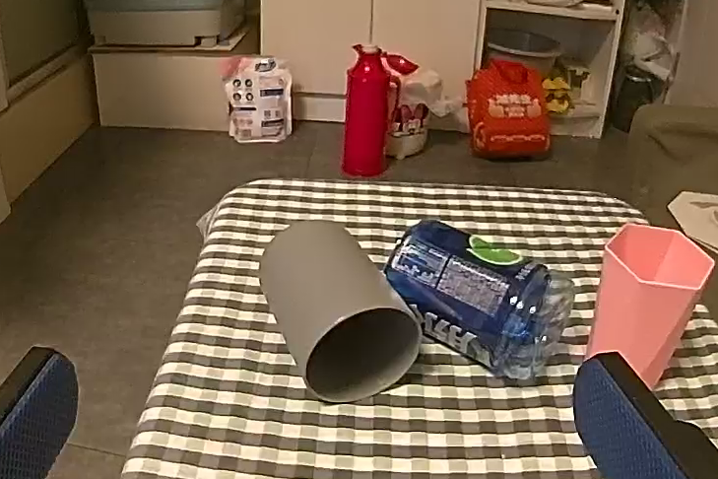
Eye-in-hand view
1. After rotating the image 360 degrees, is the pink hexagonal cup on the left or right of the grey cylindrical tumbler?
Right.
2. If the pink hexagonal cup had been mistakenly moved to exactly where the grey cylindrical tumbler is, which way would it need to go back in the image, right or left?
Right.
